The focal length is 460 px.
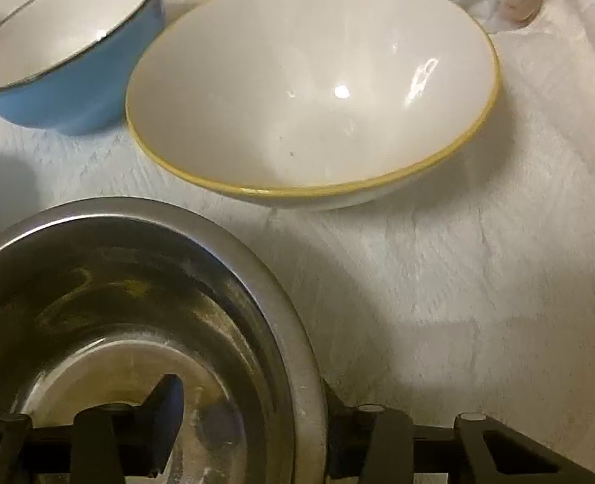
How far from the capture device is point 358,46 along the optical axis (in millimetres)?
231

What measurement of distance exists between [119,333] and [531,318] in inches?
6.35

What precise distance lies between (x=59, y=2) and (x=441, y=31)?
0.880 feet

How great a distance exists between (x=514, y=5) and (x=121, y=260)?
281 mm

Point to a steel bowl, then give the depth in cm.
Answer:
(108, 303), 16.9 cm

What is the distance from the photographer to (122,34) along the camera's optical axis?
0.226m

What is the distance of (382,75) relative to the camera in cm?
23.1

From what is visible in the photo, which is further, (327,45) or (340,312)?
(327,45)

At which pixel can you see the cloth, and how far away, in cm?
(517, 291), 18.2 cm

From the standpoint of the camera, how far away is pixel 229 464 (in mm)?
149

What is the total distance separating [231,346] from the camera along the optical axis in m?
0.154

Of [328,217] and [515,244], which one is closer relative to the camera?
[515,244]

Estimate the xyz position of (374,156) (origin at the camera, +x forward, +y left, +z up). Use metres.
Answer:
(0.233, -0.038, 0.042)

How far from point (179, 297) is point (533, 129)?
191mm

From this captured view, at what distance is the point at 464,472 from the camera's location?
0.074 metres

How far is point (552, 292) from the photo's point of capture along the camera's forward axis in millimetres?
178

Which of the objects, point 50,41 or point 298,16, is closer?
point 298,16

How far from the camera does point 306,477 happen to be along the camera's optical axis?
0.099 metres

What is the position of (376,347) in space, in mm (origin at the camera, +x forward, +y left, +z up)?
(180, -31, -39)
